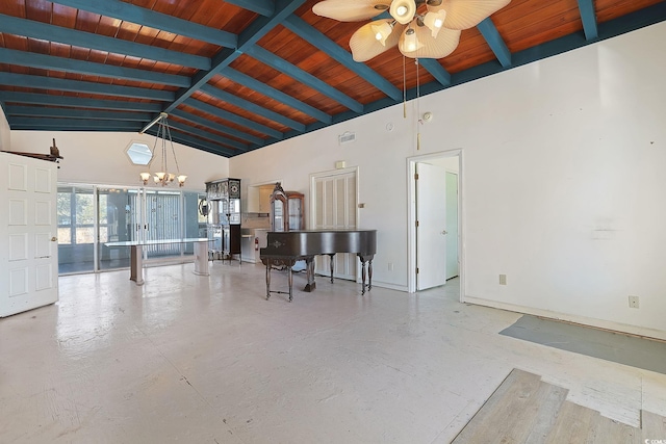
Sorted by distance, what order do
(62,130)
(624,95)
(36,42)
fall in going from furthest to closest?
1. (62,130)
2. (36,42)
3. (624,95)

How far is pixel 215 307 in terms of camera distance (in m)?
3.96

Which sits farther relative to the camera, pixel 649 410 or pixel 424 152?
pixel 424 152

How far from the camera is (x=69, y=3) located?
8.96 ft

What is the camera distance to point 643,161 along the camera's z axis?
2855 millimetres

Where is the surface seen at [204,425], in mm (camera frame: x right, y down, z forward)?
(-728, 1155, 1699)

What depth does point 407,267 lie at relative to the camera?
463cm

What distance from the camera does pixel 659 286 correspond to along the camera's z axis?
280cm

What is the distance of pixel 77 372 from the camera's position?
2285 millimetres

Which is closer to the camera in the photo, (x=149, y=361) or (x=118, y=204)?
(x=149, y=361)

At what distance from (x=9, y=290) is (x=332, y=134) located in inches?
199

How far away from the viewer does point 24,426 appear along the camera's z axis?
169 centimetres

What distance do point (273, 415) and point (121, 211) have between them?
24.2 feet

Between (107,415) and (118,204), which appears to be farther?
(118,204)

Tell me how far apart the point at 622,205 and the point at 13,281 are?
685 cm

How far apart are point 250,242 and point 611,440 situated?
7.67 metres

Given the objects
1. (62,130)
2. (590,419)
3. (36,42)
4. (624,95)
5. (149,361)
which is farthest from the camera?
(62,130)

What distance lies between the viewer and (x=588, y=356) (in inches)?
98.3

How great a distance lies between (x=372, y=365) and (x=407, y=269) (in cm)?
244

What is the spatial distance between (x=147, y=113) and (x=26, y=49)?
2.78 meters

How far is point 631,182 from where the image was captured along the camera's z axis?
115 inches

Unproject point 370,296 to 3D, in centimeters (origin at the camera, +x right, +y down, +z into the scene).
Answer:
(56, 110, 442)

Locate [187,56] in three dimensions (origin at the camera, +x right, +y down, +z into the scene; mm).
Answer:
(-1932, -2202, 3994)
